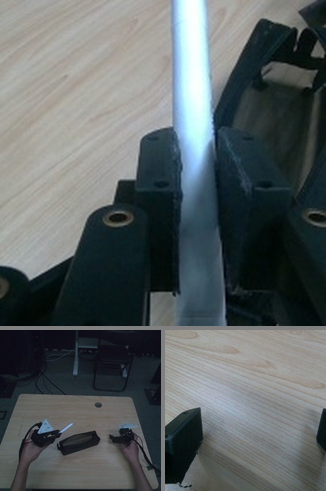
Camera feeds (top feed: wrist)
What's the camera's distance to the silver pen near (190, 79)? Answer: 4.5 inches.
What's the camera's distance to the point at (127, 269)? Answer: 2.4 inches.
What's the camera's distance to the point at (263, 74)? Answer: 12.4 inches.
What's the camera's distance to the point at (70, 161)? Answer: 11.3 inches.
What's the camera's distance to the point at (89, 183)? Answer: 10.8 inches.
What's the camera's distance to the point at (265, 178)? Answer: 3.1 inches.
